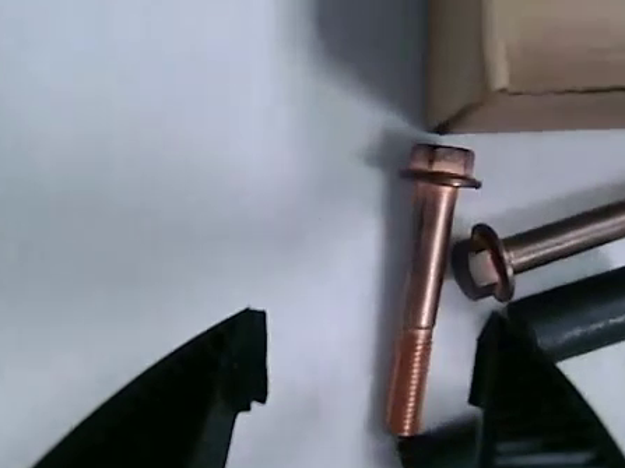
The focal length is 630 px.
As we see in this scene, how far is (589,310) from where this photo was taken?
6.33 inches

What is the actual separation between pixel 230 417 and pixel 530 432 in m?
0.052

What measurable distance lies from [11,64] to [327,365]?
0.118 m

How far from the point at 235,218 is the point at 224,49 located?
0.046 m

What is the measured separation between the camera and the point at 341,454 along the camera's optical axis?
0.559ft

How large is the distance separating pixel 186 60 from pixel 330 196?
54 mm

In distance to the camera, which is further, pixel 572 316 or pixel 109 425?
pixel 572 316

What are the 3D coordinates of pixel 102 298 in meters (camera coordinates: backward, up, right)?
(-0.168, -0.017, -0.056)

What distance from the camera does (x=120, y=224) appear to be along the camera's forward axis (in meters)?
0.169

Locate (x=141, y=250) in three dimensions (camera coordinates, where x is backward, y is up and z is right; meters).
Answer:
(-0.169, -0.005, -0.046)

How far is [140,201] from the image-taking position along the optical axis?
0.169 m

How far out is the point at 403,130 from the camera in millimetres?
173

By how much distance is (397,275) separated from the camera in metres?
0.171

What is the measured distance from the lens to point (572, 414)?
3.89 inches

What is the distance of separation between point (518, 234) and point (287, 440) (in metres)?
0.082

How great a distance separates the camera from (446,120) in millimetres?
157

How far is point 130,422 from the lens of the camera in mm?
99

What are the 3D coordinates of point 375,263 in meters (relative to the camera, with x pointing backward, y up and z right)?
(-0.171, -0.008, 0.017)

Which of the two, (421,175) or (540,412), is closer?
(540,412)

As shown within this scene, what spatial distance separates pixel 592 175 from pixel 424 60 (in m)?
0.055
